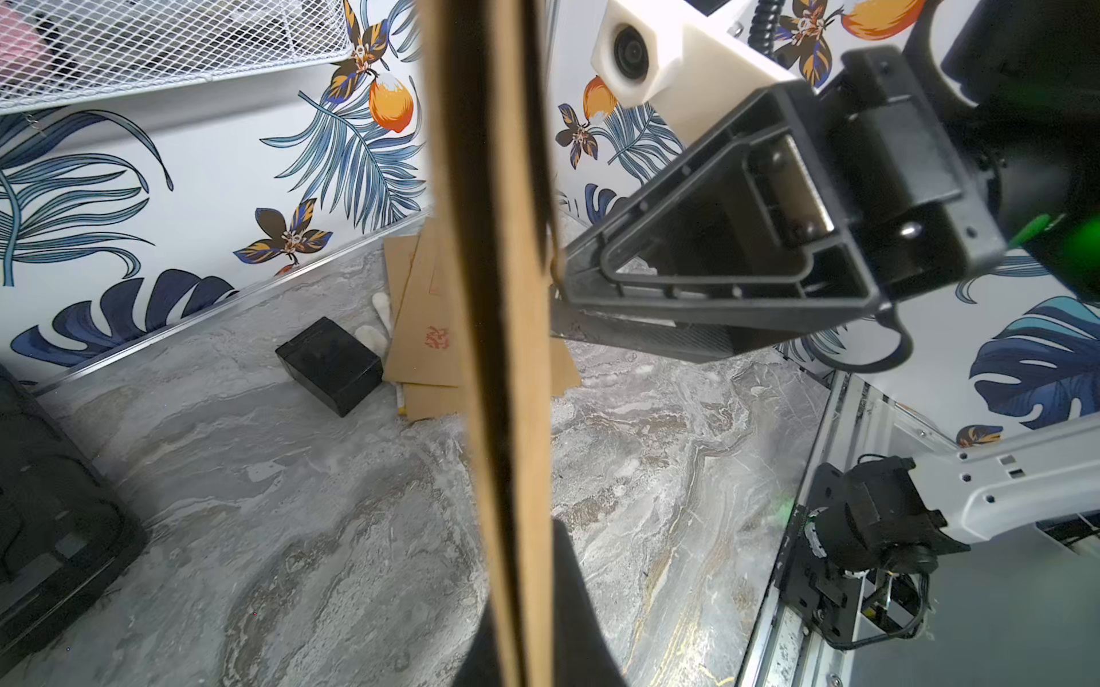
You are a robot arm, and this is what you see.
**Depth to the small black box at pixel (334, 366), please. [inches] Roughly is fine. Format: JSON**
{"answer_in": 18}

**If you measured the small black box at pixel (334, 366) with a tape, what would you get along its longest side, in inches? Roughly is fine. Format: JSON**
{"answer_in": 4}

